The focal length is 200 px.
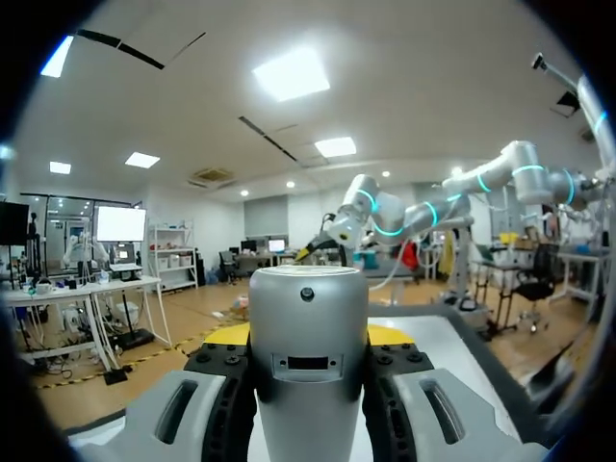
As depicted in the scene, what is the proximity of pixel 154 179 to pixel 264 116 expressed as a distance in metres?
3.231

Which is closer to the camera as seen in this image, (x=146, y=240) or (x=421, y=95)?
(x=421, y=95)

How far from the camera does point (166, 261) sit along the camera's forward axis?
12.018ft

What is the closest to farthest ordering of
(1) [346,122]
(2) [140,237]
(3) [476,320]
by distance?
1. (3) [476,320]
2. (2) [140,237]
3. (1) [346,122]

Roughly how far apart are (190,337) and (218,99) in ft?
8.924

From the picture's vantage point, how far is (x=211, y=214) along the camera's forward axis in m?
5.092

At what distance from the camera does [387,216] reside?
0.599m

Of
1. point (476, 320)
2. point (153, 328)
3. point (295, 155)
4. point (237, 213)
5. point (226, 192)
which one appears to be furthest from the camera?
point (237, 213)

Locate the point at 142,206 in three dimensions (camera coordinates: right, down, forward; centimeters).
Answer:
(-407.9, -76.5, 359.7)

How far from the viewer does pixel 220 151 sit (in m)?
2.981

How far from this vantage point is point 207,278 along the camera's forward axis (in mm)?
4821

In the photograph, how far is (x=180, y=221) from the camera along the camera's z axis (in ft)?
14.133

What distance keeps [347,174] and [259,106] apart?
2835 mm

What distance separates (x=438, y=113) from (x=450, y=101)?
0.318 m

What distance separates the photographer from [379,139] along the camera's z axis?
113.75 inches

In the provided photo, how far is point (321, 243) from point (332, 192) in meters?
4.864

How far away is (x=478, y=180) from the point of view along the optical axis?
49.0 centimetres

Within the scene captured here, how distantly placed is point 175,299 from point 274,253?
9.081 ft

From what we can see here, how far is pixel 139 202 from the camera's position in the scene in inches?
143.97

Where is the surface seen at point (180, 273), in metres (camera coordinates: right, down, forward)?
(-3.207, 0.863, 4.149)

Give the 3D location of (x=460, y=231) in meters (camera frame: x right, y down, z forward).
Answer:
(1.599, -0.073, 1.790)

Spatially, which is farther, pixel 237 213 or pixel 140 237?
pixel 237 213
